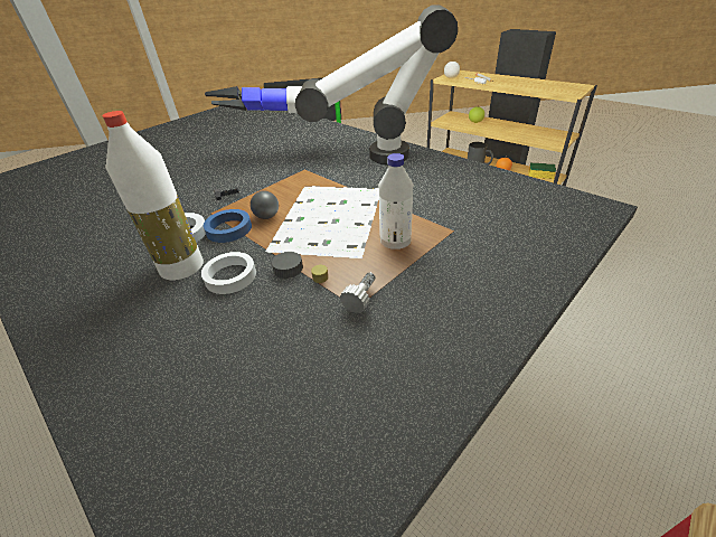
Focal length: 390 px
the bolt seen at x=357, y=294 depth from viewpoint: 0.641 metres
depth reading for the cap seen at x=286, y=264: 0.752 metres
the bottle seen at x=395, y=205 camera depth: 0.740 metres
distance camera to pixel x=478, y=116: 1.712 metres
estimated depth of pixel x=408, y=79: 0.997 metres
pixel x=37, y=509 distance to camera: 1.304 metres
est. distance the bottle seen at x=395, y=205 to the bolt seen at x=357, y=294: 0.206 metres
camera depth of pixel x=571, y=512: 1.205 metres
